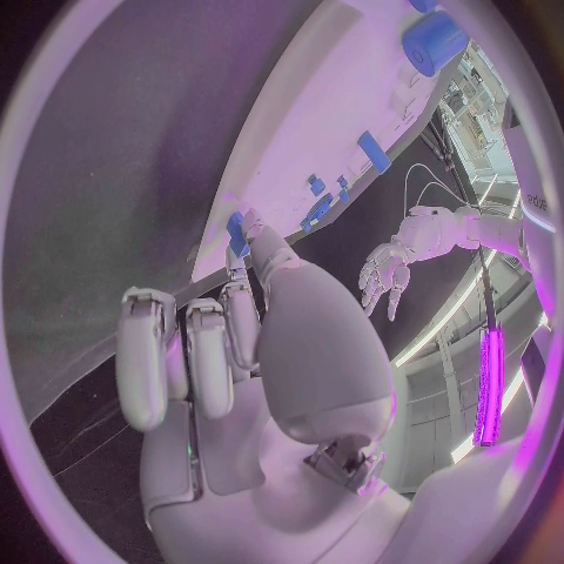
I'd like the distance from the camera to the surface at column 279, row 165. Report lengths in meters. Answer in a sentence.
The surface at column 279, row 165 lies at roughly 0.087 metres from the camera.
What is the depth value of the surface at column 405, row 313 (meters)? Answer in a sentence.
The distance between the lens and the surface at column 405, row 313 is 1.002 metres.
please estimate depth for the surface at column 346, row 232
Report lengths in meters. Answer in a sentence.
From the viewpoint of this photo, the surface at column 346, row 232 is 0.930 metres away.
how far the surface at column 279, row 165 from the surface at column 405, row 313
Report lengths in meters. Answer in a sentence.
A straight line from the surface at column 279, row 165 to the surface at column 405, row 313 would be 1.393 metres long.
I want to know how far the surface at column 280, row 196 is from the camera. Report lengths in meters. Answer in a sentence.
Measured from the camera, the surface at column 280, row 196 is 0.125 metres away.
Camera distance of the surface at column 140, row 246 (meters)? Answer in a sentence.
The camera is separated from the surface at column 140, row 246 by 0.077 metres.
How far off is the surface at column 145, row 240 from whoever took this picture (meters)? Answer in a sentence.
Looking through the camera, the surface at column 145, row 240 is about 0.078 metres away.
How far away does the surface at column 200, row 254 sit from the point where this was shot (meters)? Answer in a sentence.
The surface at column 200, row 254 appears at a camera distance of 0.139 metres.
